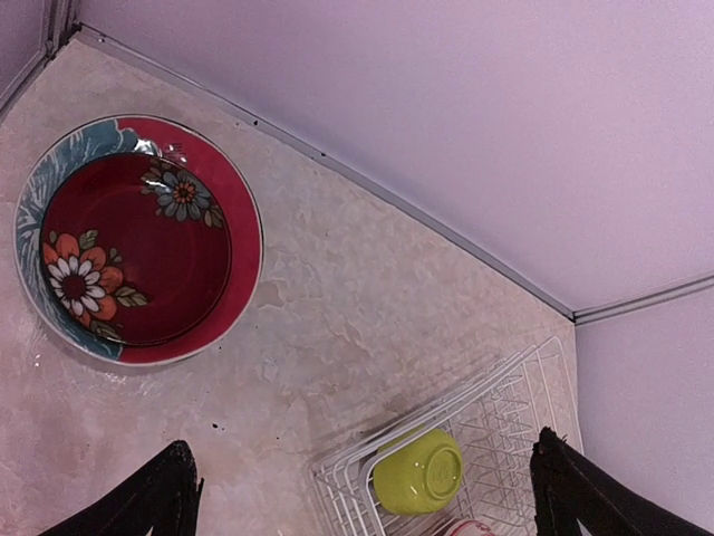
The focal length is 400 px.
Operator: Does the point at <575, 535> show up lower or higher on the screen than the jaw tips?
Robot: Lower.
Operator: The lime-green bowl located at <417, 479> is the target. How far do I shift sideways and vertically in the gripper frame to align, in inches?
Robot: Right: 2.3 in, then down: 10.0 in.
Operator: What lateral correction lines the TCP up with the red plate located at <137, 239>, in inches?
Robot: Left: 6.9 in.
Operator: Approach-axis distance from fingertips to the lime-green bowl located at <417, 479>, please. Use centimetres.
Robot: 16.1 cm.
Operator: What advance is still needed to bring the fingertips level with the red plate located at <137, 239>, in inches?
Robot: 7.8 in.
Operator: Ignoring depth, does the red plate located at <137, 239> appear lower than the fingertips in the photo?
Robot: No.
